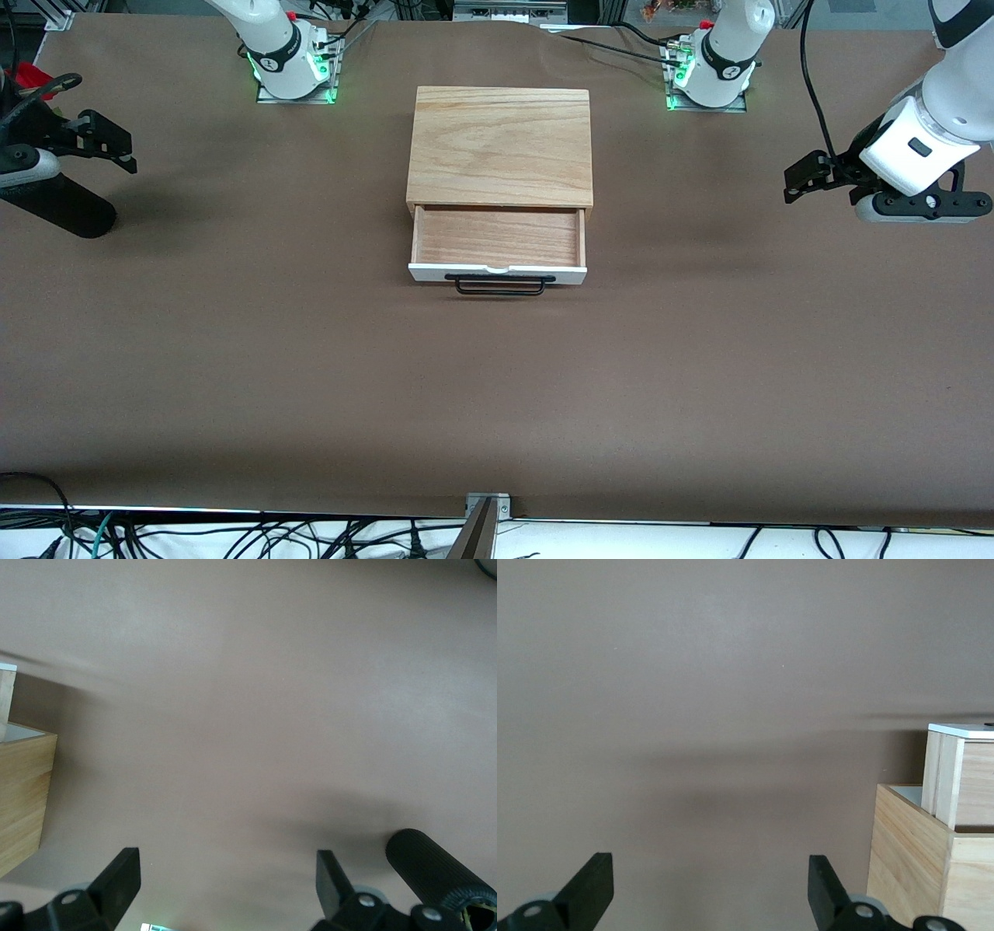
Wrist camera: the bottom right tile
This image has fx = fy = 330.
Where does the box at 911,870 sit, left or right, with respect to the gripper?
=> From what I can see, right.
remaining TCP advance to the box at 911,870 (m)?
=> 0.296 metres along the approach axis.
